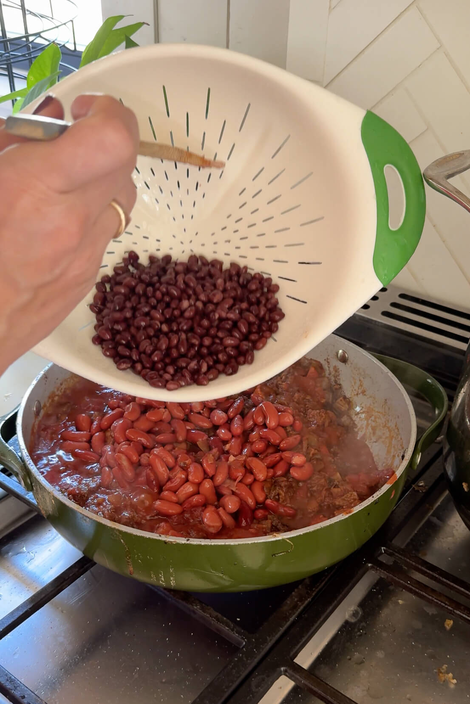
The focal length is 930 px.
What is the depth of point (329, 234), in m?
0.623
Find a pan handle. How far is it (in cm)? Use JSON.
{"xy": [424, 391], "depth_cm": 70.2}
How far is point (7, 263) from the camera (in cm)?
44.7
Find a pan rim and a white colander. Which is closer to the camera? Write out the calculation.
Pan rim: pixel (225, 542), depth ≈ 56.5 cm
White colander: pixel (251, 202), depth ≈ 66.5 cm
Compare the depths: 56.5 < 66.5
Closer: pan rim
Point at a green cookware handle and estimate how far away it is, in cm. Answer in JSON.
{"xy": [414, 196], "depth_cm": 60.3}
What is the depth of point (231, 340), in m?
0.662
